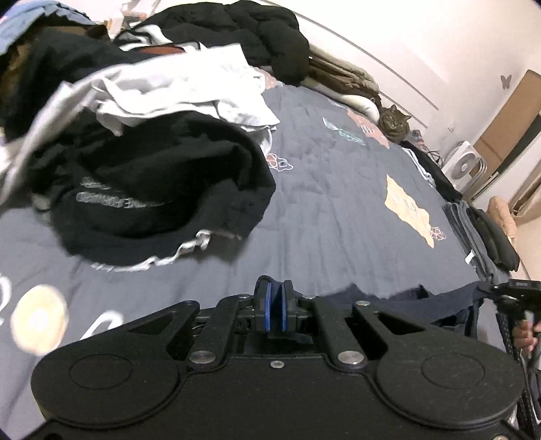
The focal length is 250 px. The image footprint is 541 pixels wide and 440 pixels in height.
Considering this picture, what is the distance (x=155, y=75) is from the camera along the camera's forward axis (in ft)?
0.58

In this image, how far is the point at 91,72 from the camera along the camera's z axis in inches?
5.81

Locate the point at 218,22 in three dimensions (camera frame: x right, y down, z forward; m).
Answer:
(-0.217, -0.740, 0.695)

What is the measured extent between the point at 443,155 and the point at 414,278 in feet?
5.48

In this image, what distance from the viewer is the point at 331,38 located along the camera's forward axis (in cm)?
102.7

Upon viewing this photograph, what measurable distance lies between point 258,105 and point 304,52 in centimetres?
72.3

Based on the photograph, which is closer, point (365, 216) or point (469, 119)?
point (365, 216)

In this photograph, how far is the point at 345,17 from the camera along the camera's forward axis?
95.0cm

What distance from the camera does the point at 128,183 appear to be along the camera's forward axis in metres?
0.18

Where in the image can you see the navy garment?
(440, 298)

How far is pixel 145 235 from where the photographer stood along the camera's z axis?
0.705 ft

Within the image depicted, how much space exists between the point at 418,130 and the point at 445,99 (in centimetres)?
34.4

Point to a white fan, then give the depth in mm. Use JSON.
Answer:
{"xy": [465, 166], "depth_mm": 1391}

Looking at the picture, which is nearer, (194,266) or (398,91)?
(194,266)

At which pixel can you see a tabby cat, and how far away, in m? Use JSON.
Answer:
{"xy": [394, 124], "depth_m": 1.034}

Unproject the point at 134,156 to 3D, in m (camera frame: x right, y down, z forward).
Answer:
(-0.112, -0.053, 0.170)

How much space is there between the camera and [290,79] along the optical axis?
843 mm

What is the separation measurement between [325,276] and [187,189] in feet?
0.66

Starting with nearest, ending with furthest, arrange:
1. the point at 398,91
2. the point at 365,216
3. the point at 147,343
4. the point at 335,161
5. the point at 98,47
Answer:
the point at 147,343
the point at 98,47
the point at 365,216
the point at 335,161
the point at 398,91

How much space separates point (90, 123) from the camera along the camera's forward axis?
149 millimetres
